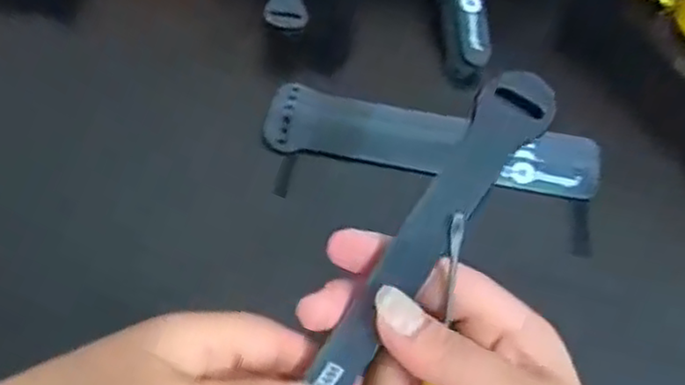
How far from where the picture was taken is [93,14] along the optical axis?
0.491 m

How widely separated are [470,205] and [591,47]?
302 millimetres

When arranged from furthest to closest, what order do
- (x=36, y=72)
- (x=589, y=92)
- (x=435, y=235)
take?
1. (x=589, y=92)
2. (x=36, y=72)
3. (x=435, y=235)

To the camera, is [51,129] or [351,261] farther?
[51,129]

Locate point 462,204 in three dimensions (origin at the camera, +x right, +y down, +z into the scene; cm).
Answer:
(4.5, 0.6, 26.9)

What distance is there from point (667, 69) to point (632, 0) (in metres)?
0.057

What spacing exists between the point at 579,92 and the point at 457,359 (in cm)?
32.7

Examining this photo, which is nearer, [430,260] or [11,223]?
[430,260]

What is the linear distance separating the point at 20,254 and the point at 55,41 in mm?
160

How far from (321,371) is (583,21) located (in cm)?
36.8

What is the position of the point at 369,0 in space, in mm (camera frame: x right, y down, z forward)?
(17, -140, 518)

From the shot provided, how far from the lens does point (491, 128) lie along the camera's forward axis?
10.78 inches

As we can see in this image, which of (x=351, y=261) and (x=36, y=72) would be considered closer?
(x=351, y=261)

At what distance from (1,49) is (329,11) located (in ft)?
0.759

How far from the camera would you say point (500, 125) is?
27.3cm

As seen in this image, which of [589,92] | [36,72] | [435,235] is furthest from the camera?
[589,92]

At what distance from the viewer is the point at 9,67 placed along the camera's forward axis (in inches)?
17.90

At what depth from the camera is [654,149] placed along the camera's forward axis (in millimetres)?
497

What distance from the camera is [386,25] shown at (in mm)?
524

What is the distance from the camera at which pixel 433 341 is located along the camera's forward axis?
251 millimetres

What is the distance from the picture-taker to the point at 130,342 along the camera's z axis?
257 mm

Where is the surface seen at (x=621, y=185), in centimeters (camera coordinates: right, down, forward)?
(19.4, -0.3, 50.8)

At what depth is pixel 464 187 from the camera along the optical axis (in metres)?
0.270
